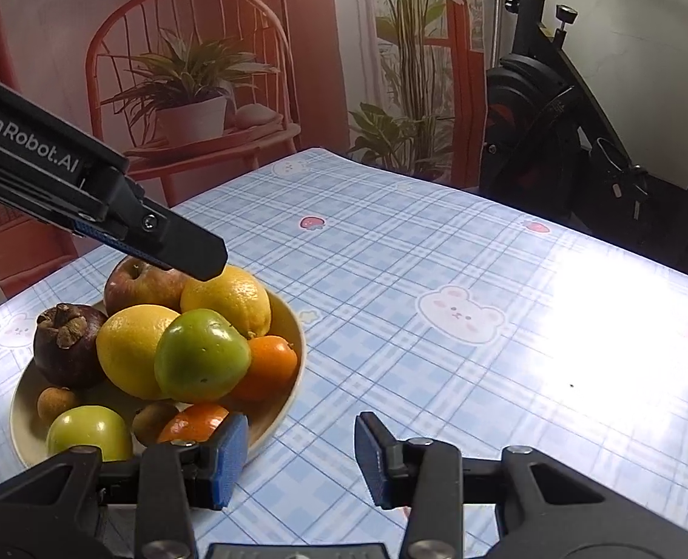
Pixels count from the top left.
* **point (107,405) camera range (inches):** 10
* **the orange at pixel (268,365) range from camera (inches):** 9
